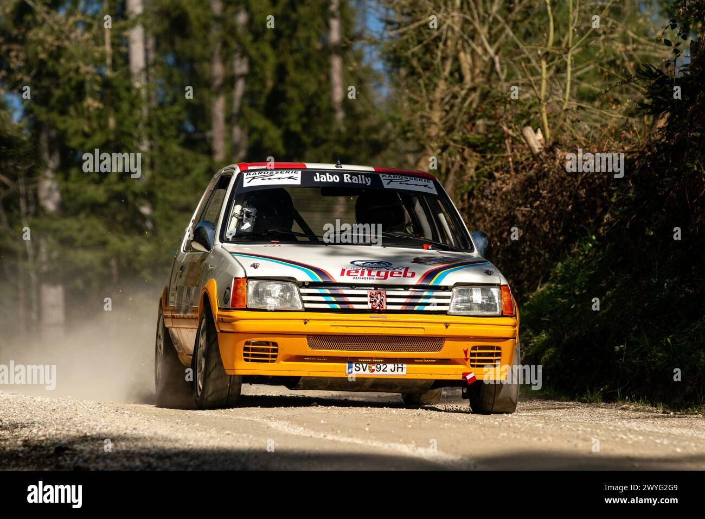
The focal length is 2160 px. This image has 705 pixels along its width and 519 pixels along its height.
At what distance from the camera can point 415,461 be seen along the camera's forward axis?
11.2 metres

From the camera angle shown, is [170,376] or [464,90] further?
[464,90]

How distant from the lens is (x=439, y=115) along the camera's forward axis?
3691cm

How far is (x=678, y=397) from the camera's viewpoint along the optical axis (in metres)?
19.4

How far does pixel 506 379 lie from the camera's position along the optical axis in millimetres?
16062

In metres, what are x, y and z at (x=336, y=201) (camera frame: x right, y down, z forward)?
(-0.14, -0.52, 19.30)

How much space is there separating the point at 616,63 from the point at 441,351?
24190 millimetres

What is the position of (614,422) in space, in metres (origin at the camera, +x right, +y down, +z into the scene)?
(1.95, 1.22, 16.09)

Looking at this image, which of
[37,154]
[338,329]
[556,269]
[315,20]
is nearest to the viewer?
[338,329]

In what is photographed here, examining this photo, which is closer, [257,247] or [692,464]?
[692,464]

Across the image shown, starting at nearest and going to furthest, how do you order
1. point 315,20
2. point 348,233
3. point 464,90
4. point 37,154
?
point 348,233 → point 464,90 → point 37,154 → point 315,20

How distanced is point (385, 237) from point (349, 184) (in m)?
0.81

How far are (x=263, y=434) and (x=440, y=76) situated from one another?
27572 millimetres

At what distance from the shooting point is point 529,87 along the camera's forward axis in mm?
36781

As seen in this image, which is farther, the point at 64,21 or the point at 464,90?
the point at 64,21

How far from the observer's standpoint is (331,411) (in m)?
15.6

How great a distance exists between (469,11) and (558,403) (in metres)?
20.3

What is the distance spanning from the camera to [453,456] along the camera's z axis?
38.0ft

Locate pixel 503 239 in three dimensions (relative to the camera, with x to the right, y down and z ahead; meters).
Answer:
(2.04, -0.27, 29.08)

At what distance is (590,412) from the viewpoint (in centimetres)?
1866

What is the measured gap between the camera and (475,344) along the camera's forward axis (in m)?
15.6

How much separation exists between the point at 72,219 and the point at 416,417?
55.7 metres

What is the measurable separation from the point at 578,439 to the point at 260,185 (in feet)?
18.9
